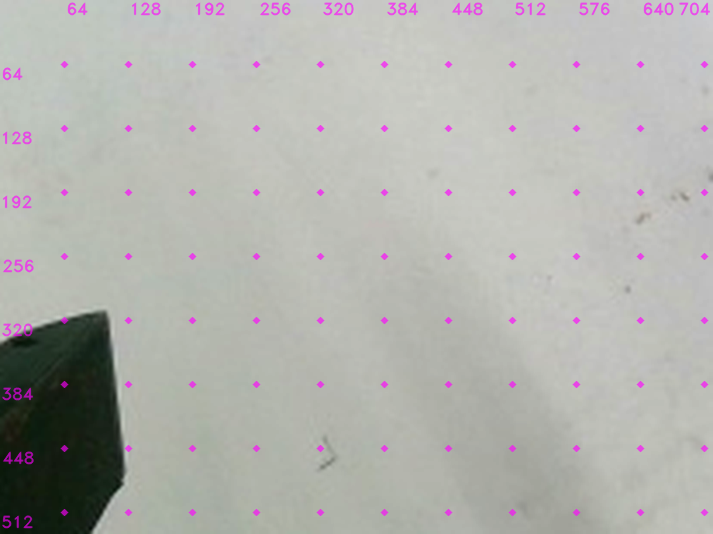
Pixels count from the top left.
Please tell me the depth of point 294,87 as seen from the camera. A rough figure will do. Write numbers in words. twenty-two centimetres
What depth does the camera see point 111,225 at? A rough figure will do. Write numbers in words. twenty-two centimetres
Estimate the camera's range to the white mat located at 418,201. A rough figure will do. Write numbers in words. twenty-one centimetres
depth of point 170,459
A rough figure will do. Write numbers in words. twenty-one centimetres
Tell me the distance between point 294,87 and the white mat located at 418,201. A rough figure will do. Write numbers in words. five centimetres
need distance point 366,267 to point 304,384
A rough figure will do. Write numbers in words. four centimetres
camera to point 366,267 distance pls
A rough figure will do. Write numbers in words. twenty-one centimetres
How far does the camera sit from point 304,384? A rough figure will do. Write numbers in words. twenty-one centimetres
